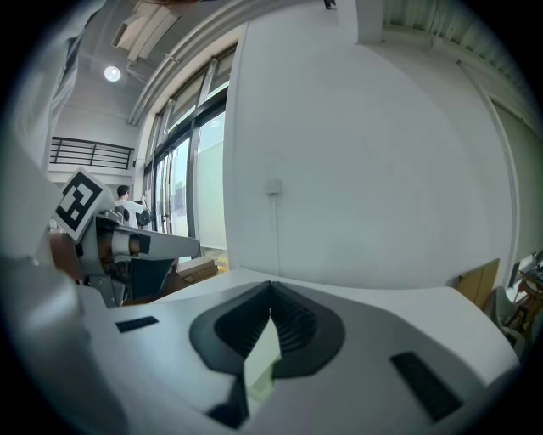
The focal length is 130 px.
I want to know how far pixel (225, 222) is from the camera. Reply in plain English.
From where the picture was taken, pixel (225, 222) is about 0.85 m away.
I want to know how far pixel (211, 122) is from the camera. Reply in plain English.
From where the picture was taken, pixel (211, 122) is about 1.48 m away.
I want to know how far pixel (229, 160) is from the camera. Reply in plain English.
From where the picture was taken, pixel (229, 160) is about 0.82 m away.
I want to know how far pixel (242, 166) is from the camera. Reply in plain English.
From where the picture was taken, pixel (242, 166) is about 0.80 m away.
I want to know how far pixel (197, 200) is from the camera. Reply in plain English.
From where the picture was taken, pixel (197, 200) is about 1.56 m away.
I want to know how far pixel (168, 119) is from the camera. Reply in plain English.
From where the picture was taken, pixel (168, 119) is about 2.28 m away.
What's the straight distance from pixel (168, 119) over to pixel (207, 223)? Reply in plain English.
Pixel (168, 119) and pixel (207, 223) sit about 3.33 m from each other.
